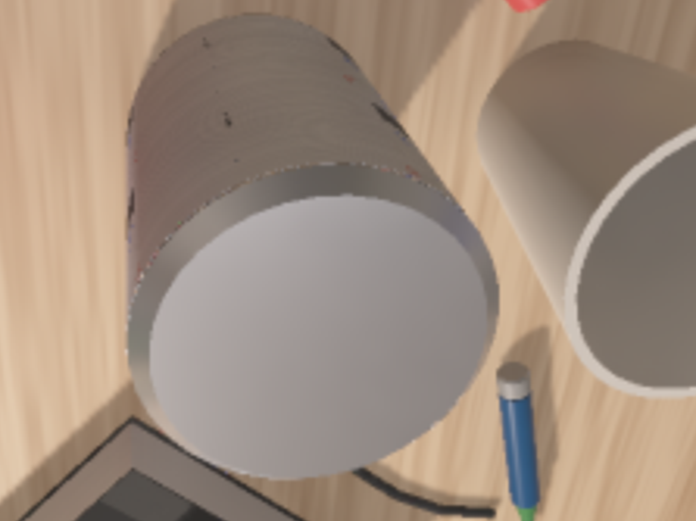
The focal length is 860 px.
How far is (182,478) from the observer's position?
302 mm

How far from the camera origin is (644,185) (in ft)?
0.90

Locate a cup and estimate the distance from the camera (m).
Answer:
[688, 229], 0.256 m

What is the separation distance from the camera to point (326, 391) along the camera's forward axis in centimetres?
17.1

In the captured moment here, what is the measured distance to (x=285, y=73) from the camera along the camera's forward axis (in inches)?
7.60

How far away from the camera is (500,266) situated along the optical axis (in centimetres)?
30.3

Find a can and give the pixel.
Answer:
(291,257)
